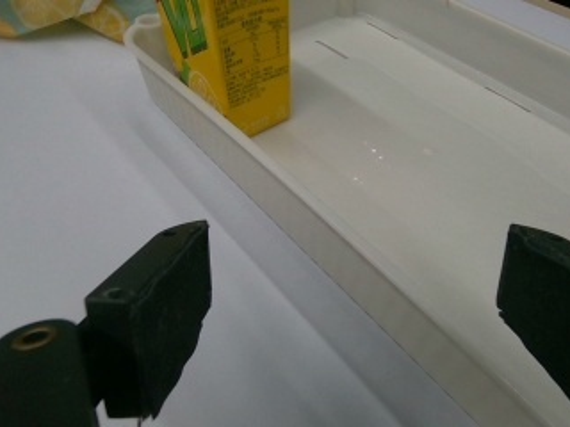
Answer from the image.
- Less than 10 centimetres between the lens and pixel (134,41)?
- no
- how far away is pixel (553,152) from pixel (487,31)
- 9.6 centimetres
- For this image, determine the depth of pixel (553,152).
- 21.9 centimetres
